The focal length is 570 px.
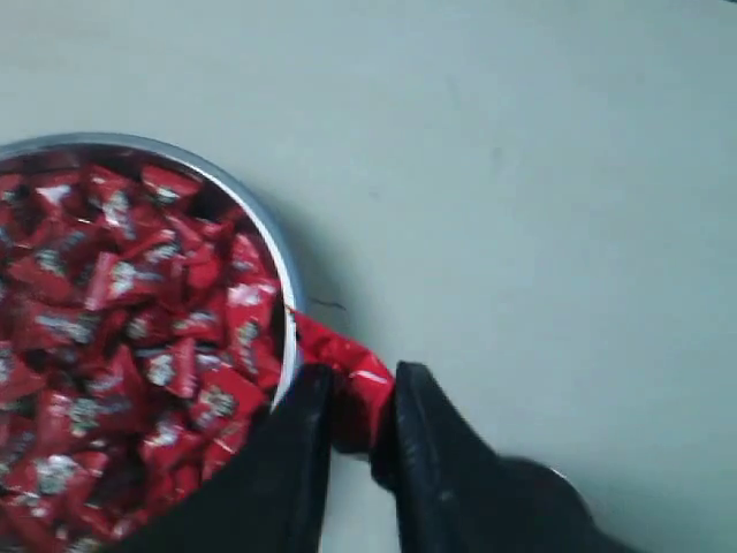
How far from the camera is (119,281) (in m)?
0.279

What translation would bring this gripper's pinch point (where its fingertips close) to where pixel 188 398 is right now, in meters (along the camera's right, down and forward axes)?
(-0.087, 0.039, 0.159)

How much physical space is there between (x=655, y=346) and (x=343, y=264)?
0.596ft

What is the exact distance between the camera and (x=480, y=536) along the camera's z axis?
0.061 metres

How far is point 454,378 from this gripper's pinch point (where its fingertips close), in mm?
197

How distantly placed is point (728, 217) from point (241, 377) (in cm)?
30.7

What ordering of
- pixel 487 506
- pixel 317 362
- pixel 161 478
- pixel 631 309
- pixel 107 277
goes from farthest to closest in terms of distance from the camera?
1. pixel 631 309
2. pixel 107 277
3. pixel 161 478
4. pixel 317 362
5. pixel 487 506

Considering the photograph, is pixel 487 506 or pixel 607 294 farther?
pixel 607 294

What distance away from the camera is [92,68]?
361 mm

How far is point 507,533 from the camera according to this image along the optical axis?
62 millimetres

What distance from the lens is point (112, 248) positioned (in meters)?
0.302

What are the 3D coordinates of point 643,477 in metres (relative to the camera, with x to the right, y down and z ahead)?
(0.143, 0.117, 0.297)

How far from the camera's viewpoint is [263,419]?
0.270 m

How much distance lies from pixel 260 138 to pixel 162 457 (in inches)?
7.44

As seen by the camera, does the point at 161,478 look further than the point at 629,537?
No

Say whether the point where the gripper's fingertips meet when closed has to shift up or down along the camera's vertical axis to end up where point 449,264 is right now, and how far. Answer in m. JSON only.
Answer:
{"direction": "up", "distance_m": 0.025}

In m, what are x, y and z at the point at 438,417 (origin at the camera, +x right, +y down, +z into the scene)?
(0.012, 0.027, 0.092)

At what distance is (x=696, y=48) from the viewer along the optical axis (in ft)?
1.313

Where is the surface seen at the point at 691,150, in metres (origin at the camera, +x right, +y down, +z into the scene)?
(0.210, -0.066, 0.370)

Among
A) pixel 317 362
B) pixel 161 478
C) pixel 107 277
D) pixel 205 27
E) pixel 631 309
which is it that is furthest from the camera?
pixel 205 27

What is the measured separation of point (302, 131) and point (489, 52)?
0.464ft

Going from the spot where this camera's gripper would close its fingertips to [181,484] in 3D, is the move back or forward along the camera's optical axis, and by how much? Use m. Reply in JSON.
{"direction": "forward", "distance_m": 0.140}

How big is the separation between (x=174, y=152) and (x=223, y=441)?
15.0 cm

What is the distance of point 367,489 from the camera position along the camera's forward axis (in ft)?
0.937

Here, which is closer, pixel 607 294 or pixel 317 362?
pixel 317 362

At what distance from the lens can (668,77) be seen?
390 mm

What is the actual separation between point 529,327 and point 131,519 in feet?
0.721
